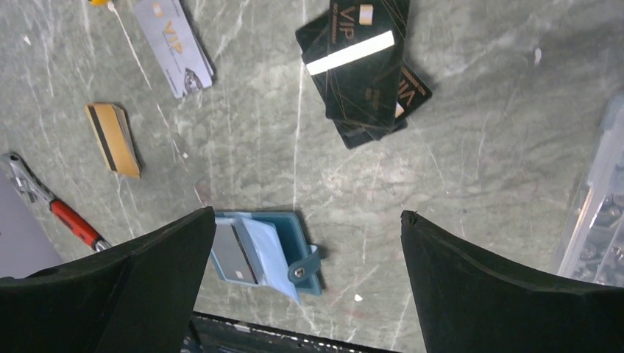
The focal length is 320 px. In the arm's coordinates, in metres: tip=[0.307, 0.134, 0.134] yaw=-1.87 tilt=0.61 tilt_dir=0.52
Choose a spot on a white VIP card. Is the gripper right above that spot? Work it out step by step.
White VIP card: at (180, 56)
Where the gripper would land: (380, 137)
Error right in the image ≈ -0.192 m
Error up in the image ≈ 0.049 m
Image right, in the arm's axes = (cos(yaw), sin(yaw)) = (cos(-1.87), sin(-1.87)) = (-0.295, -0.956)
Image up, in the arm's axes = (-sin(yaw), cos(yaw)) = (0.956, -0.295)
Move = error right * image right + error up * image up = -0.192 * (-0.295, -0.956) + 0.049 * (0.956, -0.295) = (0.103, 0.169) m
Target = tip + move = (0.307, 0.134) + (0.103, 0.169) = (0.410, 0.303) m
Distance to move = sqrt(0.103^2 + 0.169^2) = 0.198 m
Lined up (within 0.02 m)? 0.198 >= 0.02, so no
